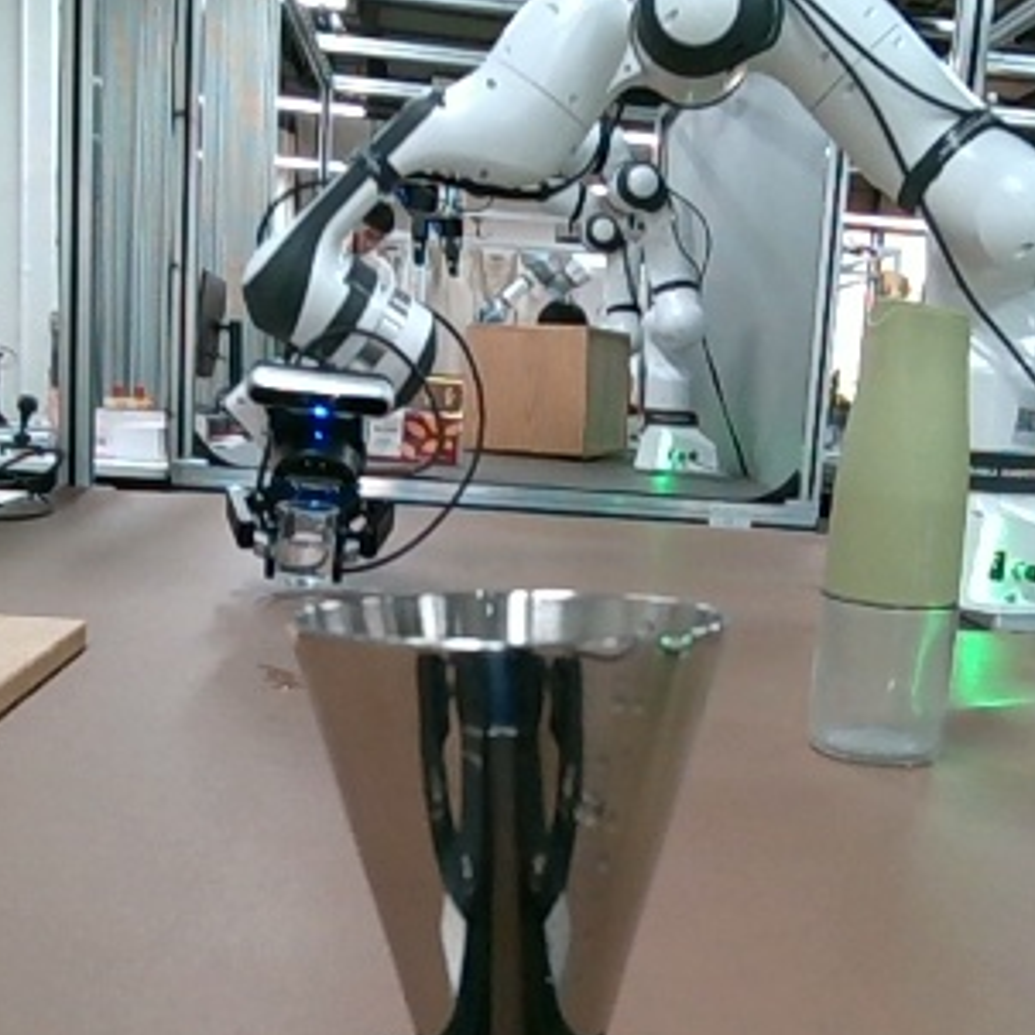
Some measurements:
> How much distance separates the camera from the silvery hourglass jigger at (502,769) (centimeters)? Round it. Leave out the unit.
12
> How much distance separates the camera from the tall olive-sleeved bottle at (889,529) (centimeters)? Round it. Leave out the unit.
67
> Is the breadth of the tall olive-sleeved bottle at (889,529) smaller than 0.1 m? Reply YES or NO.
YES
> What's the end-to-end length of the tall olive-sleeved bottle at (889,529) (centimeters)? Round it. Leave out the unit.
23
